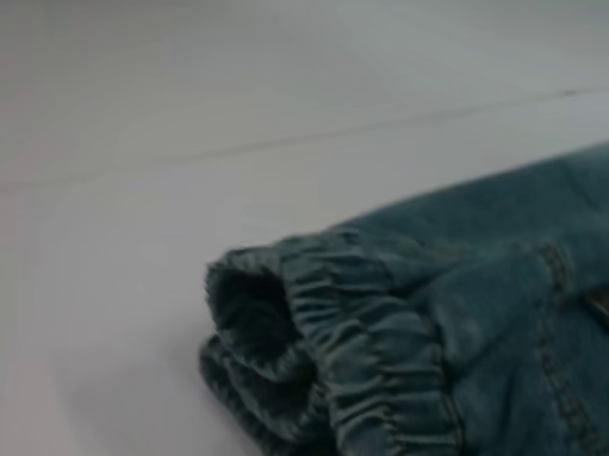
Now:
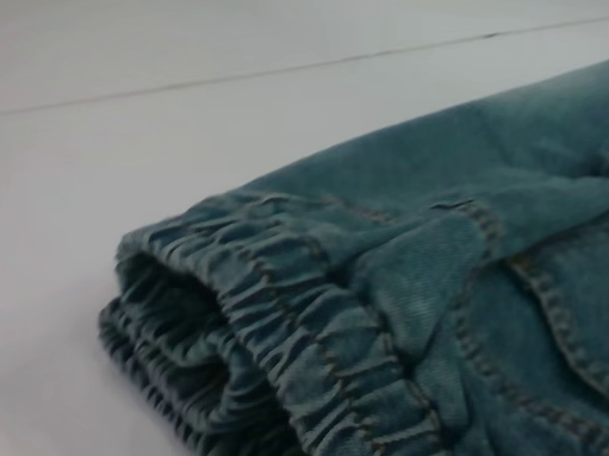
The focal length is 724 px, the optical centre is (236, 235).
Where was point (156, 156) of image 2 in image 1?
[242, 205]
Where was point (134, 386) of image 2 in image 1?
[228, 411]
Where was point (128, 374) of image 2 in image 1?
[223, 401]
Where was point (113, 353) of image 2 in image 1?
[211, 382]
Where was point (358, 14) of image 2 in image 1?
[433, 72]
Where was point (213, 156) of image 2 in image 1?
[296, 205]
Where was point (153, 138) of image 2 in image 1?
[238, 189]
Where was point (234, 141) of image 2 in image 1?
[315, 191]
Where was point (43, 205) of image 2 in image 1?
[139, 250]
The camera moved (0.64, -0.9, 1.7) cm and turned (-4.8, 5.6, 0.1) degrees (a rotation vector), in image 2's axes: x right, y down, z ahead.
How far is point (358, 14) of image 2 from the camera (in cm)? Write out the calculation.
Same point in image 1: (433, 72)
Lens distortion: small
Without the rotation = (433, 72) rotated by (4.8, -5.6, -0.1) degrees = (362, 11)
Shift in x = 362 - 358 = 4 px, too small to triangulate
Depth by eye ≈ 63.5 cm
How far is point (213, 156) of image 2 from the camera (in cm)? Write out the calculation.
Same point in image 1: (296, 205)
Lens distortion: small
Without the rotation = (296, 205) rotated by (4.8, -5.6, -0.1) degrees = (225, 144)
Shift in x = 225 - 213 = 12 px
Pixels from centre = 225 - 236 = -11 px
Depth = (focal length * move right - pixels from centre * move ahead) / shift = (724 * 0.64 - (-11) * 1.7) / 12 = (463.36 - (-18.7)) / 12 = 482.06 / 12 = 40.2 cm
